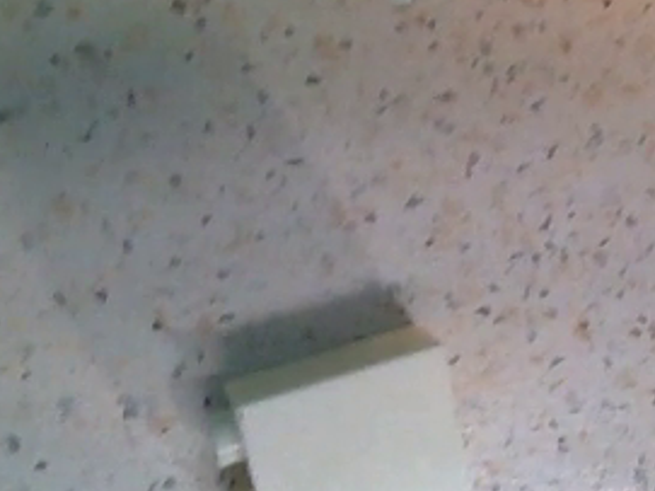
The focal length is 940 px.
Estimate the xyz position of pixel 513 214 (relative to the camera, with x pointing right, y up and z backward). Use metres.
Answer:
(0.037, 0.006, -0.184)

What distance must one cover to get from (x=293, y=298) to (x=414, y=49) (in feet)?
0.169

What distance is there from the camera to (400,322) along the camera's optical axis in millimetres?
183

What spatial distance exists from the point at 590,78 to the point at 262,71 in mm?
66

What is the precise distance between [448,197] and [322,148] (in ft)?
0.087

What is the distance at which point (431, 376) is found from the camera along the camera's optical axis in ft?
0.555

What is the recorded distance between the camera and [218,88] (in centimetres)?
16.8

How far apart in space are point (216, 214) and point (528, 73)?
0.216ft

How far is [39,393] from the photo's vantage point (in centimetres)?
16.8

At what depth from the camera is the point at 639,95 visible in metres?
0.187

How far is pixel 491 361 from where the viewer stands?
188 millimetres

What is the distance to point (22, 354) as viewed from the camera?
0.167 m

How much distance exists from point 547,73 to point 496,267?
0.040 metres

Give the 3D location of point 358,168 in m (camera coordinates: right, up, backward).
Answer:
(0.006, 0.014, -0.176)

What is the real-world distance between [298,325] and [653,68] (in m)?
0.089

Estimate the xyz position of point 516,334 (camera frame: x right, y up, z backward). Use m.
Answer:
(0.038, -0.018, -0.189)

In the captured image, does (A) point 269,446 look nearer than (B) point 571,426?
Yes

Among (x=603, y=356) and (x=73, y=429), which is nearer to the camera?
(x=73, y=429)

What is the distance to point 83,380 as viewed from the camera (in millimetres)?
170

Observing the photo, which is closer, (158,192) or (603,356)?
(158,192)

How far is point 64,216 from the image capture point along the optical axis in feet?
0.541
